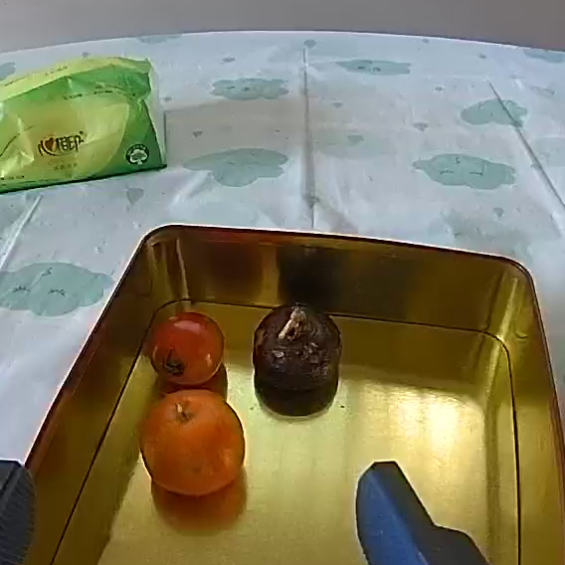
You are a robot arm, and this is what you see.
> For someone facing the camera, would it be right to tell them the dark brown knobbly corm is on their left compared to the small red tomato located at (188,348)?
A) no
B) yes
B
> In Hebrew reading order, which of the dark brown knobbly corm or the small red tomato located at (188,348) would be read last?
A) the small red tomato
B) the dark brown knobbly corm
A
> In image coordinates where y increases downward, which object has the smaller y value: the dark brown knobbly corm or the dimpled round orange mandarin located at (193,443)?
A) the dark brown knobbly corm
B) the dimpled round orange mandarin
A
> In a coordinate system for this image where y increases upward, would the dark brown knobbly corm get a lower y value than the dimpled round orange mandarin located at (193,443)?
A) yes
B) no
B
